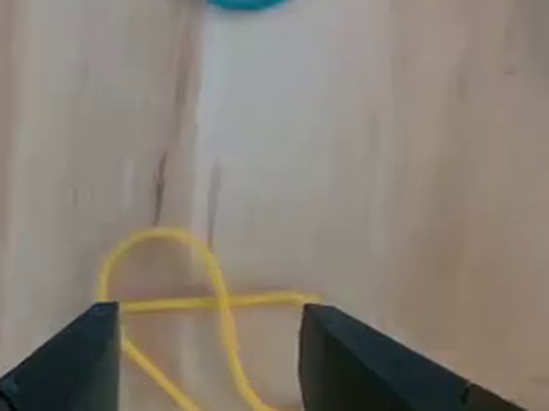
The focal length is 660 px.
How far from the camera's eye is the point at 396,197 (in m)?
0.151

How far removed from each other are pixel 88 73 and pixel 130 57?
1.1 centimetres

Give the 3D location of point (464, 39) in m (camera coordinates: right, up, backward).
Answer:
(0.041, 0.036, -0.154)

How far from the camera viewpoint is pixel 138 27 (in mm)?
154

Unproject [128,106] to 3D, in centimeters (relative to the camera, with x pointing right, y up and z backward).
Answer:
(-3.4, 2.3, -15.2)

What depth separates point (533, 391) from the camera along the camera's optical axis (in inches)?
5.86

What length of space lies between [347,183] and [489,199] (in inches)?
1.18

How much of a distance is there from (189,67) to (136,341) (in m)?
0.065

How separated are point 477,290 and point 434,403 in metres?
0.080

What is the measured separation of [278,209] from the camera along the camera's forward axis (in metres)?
0.151

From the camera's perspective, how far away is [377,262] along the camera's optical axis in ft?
0.493

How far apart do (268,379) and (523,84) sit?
8.5 centimetres

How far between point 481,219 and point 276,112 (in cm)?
5.0

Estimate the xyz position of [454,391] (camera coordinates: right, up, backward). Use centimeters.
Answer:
(2.0, -2.1, -7.8)

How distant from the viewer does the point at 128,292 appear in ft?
0.490

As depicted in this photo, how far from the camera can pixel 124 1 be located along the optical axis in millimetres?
154

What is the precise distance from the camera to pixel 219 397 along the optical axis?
148 millimetres

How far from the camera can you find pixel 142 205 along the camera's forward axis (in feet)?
0.495
